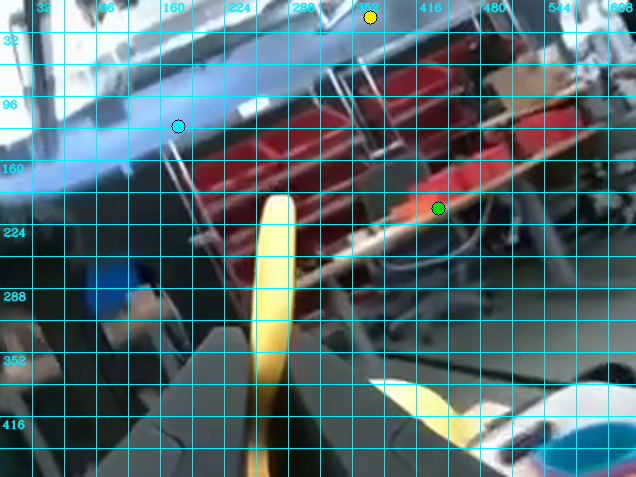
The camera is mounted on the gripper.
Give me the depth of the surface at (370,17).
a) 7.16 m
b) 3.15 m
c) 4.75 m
c
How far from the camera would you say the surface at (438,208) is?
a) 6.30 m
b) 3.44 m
b
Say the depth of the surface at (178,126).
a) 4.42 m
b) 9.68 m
a
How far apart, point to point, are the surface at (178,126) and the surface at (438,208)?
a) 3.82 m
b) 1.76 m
b
